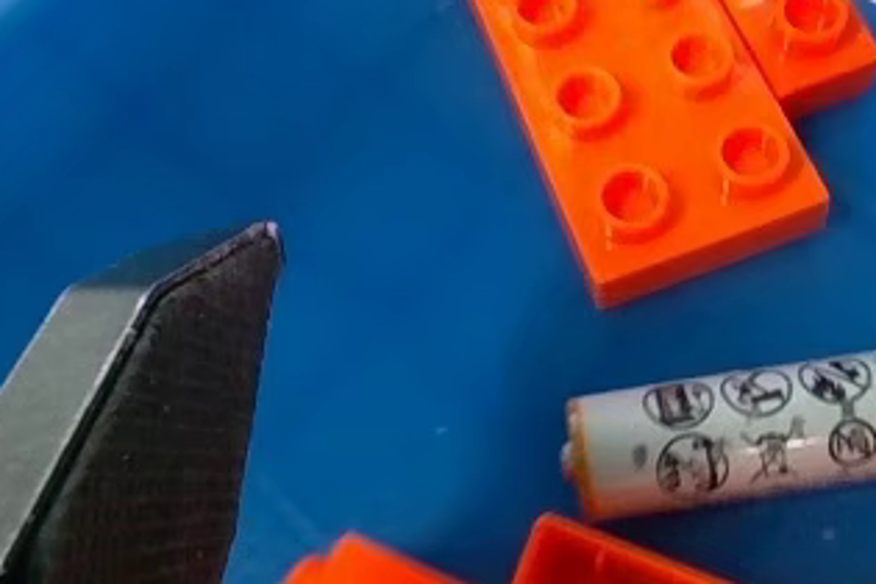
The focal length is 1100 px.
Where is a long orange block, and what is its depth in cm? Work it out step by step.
Position in the image: (671, 157)
Edge pixels: (523, 119), (731, 32)
Apparent size = √((731 - 523)² + (119 - 32)²) = 225 px
Physical size ≈ 3.1 cm
Distance = focal length × physical size / apparent size = 1100 × 3.1 / 225 = 15.2 cm
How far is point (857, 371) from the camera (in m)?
0.131
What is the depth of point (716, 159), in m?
0.140
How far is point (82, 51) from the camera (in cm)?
18.0
